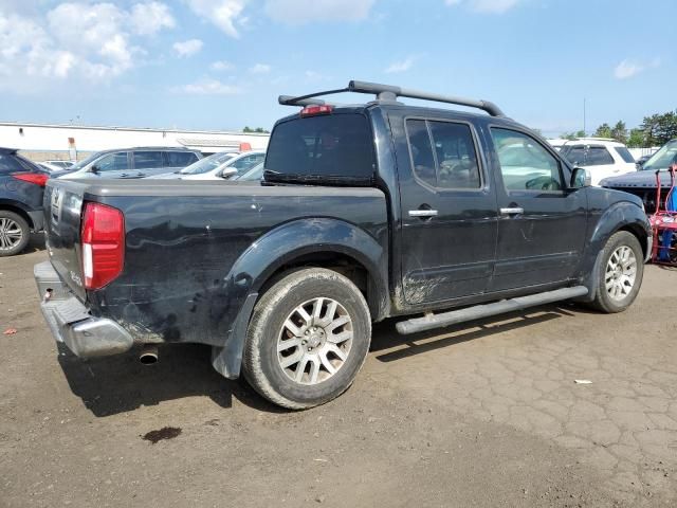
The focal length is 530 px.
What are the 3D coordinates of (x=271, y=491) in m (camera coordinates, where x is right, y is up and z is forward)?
(-0.33, -1.15, 2.58)

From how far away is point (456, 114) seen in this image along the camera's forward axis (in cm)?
413

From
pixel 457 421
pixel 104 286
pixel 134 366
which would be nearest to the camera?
pixel 104 286

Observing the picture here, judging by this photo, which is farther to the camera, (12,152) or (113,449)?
(12,152)

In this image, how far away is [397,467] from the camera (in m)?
2.79

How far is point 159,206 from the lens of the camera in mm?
2787

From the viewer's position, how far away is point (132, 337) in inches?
111

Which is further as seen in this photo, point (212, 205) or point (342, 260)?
point (342, 260)

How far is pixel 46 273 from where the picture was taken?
365 centimetres

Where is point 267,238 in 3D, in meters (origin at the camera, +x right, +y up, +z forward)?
(-0.42, 0.09, 3.11)

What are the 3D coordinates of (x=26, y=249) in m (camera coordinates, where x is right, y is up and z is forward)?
(-5.56, 0.08, 9.50)

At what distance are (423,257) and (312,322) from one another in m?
0.98

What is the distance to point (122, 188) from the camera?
2.75m

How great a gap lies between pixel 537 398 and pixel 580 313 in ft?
7.47

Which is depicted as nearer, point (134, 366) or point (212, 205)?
point (212, 205)

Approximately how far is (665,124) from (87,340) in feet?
204

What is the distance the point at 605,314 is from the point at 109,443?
186 inches

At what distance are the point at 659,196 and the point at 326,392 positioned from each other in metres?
6.47

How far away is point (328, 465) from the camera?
2.80 meters

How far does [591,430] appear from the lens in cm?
314

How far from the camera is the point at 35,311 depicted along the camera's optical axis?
18.0ft

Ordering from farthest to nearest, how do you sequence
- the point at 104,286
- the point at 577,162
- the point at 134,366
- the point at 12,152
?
the point at 577,162 → the point at 12,152 → the point at 134,366 → the point at 104,286

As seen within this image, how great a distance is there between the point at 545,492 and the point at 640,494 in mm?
449
